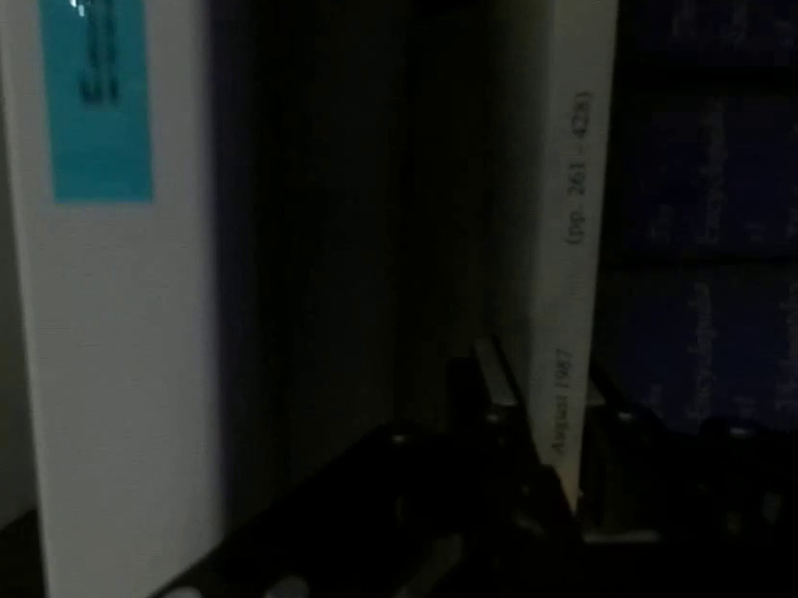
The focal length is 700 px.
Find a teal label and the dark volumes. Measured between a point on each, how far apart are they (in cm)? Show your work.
Teal label: at (100, 149), depth ≈ 8.4 cm
Dark volumes: at (737, 170), depth ≈ 18.9 cm
Offset across the image ≈ 12.7 cm
Depth offset = 18.9 - 8.4 = 10.5 cm
Straight-line distance = √(offset across the image² + depth offset²) = √(12.7² + 10.5²) = 16.5 cm
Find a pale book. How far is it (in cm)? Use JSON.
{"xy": [575, 198], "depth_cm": 11.9}
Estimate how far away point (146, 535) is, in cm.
9.4
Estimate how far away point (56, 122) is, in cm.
8.2
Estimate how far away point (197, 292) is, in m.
0.09
